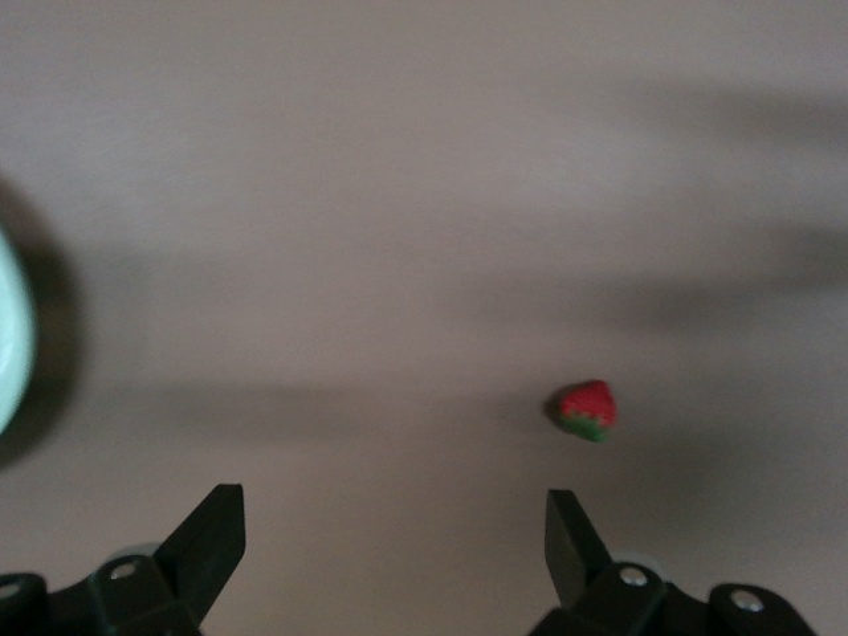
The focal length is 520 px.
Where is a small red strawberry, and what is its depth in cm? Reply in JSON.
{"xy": [581, 410], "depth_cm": 30.2}
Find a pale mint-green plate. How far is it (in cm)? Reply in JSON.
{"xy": [16, 305], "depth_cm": 25.4}
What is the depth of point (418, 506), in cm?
32.3
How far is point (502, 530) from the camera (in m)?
0.33
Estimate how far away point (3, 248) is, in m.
0.25
